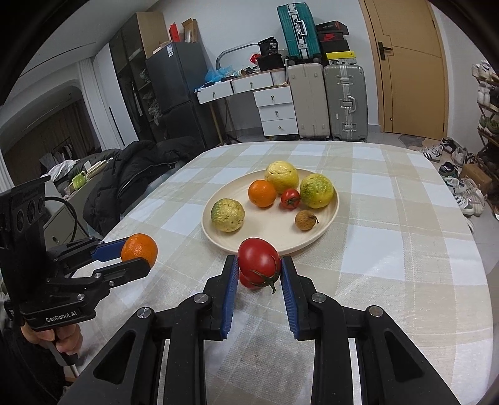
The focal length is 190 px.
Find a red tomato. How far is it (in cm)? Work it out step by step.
Pixel: (290, 198)
Edge pixels: (287, 209), (293, 189)
Span in pixels = √((293 − 287)² + (209 − 189)²) = 21 px
Actual span ≈ 2.9 cm
Depth = focal length × actual span / span in pixels = 190 × 2.9 / 21 = 26.2 cm
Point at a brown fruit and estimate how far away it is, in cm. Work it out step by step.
Pixel: (305, 220)
Edge pixels: (298, 212), (312, 228)
Span in pixels = √((312 − 298)² + (228 − 212)²) = 21 px
Actual span ≈ 2.6 cm
Depth = focal length × actual span / span in pixels = 190 × 2.6 / 21 = 23.5 cm
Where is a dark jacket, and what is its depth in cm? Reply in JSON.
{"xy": [127, 176], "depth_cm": 63.8}
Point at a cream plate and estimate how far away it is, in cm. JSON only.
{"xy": [273, 224], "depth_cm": 26.1}
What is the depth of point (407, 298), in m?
0.134
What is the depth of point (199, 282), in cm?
21.2
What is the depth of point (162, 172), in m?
0.802
